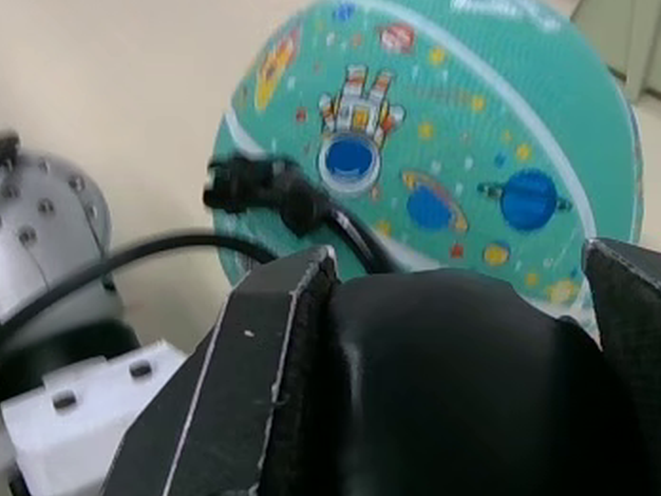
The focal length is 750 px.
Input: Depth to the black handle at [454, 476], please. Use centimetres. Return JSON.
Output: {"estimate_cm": 6.9}
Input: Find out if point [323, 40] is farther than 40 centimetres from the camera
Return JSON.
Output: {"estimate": false}
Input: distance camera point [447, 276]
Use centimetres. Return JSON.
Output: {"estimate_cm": 9.0}
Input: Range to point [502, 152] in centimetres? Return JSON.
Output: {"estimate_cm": 23.1}
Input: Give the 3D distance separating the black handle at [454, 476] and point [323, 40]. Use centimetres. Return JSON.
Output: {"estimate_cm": 21.2}
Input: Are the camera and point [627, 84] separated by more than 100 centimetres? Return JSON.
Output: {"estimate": false}
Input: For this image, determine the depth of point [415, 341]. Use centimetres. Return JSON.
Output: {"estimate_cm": 7.9}
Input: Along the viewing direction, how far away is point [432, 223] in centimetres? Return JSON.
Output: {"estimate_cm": 23.6}
